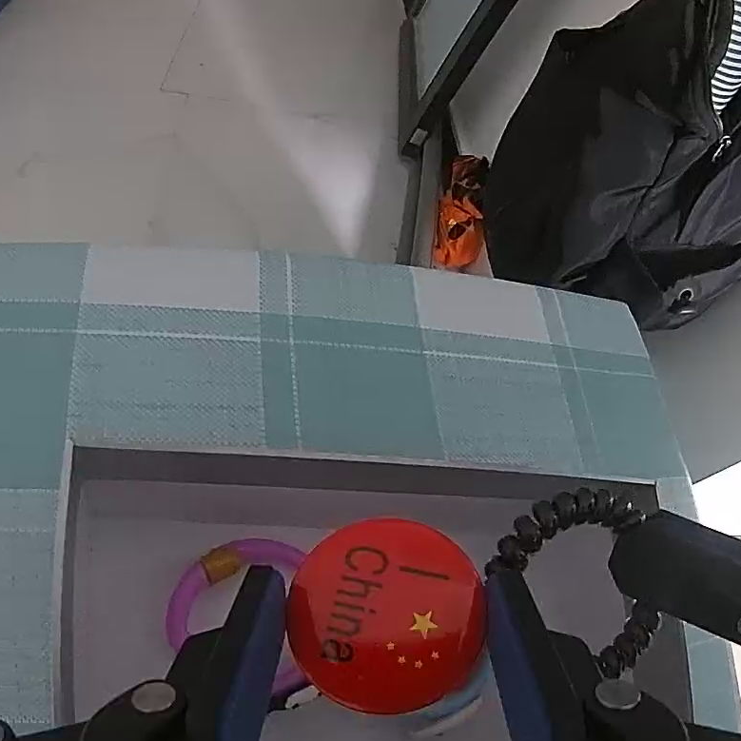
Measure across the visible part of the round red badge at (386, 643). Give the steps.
Actual size ≈ 4.1 cm
Endpoints: (386, 518), (386, 713)
Apparent size = 713 - 518 = 195 px
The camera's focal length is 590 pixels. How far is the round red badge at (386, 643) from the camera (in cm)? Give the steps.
Distance from the camera = focal length * actual size / apparent size = 590 * 4.1 / 195 = 12.4 cm
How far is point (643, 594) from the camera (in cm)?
12.6
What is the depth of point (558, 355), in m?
0.281
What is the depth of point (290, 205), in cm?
83.7
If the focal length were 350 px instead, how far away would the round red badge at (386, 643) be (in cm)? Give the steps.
Distance from the camera = focal length * actual size / apparent size = 350 * 4.1 / 195 = 7.4 cm
